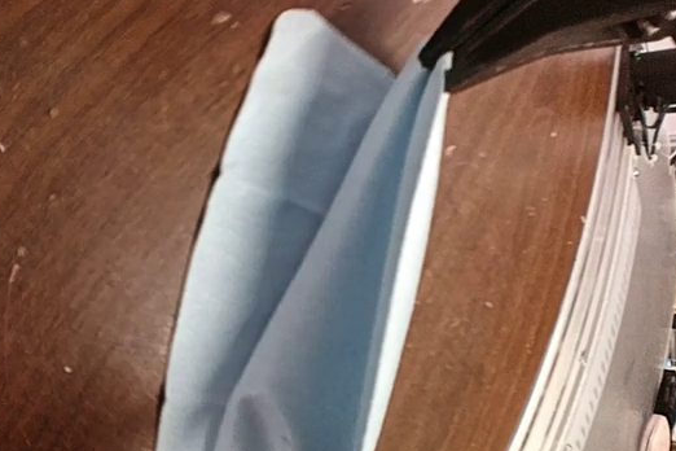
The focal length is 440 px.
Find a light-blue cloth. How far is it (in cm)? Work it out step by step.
Location: (299, 294)
Opposite edges: (196, 246), (413, 301)
Span in the image = √((413 - 196)² + (301 - 246)²) = 224 px
Actual span ≈ 5.2 cm
Distance from the camera = focal length × actual span / span in the image = 440 × 5.2 / 224 = 10.2 cm
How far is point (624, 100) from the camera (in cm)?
34.3
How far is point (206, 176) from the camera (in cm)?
9.6
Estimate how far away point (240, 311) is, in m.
0.103
